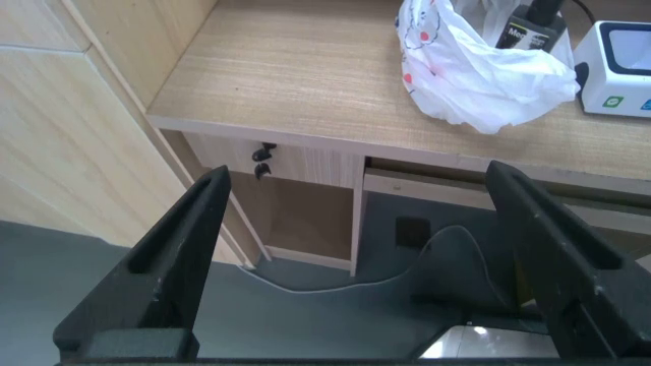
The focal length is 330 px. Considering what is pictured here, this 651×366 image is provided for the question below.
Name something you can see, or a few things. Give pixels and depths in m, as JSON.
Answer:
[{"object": "counter", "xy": [285, 71], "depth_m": 0.480}, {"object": "scanner", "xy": [620, 66], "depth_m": 0.404}, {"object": "bag", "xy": [478, 61], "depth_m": 0.335}, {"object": "bottle", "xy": [534, 25], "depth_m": 0.384}]

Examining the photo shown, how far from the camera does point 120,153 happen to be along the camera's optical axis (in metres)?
0.523

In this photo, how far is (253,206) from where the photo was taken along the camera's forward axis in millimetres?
800

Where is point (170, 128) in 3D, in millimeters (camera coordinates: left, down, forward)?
(219, -84, 470)

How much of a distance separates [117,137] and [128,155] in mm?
44

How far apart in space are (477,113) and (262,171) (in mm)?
294

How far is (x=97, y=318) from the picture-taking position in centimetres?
6.9

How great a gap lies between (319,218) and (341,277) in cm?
19.4

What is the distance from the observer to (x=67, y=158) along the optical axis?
0.563m

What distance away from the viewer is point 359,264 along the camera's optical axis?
1.019 m

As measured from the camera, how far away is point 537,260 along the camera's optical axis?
0.096 meters

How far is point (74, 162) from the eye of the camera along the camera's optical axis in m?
0.573

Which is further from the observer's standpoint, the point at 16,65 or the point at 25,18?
the point at 16,65

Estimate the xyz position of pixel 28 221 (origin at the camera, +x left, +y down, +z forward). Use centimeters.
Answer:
(83.9, 9.6, 93.4)

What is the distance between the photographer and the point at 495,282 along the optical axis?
0.977m

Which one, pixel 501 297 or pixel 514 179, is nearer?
pixel 514 179

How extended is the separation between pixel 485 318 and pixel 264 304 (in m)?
0.631

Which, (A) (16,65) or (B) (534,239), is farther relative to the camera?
(A) (16,65)
